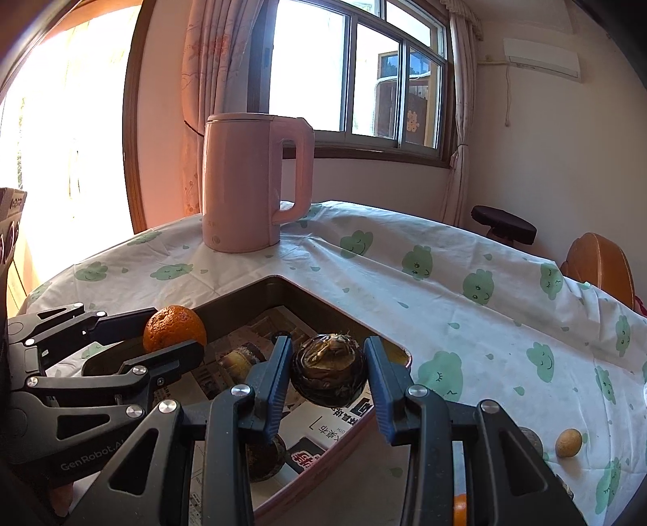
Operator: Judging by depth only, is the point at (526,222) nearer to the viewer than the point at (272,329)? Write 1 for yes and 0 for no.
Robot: 0
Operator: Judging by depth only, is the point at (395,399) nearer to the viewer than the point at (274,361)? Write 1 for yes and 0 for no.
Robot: 1
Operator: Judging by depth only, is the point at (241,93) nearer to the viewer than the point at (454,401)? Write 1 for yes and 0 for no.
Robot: 0
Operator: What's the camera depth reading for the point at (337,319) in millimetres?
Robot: 191
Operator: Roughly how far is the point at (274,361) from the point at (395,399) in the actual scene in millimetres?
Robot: 51
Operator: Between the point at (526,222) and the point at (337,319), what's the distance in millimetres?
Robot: 2182
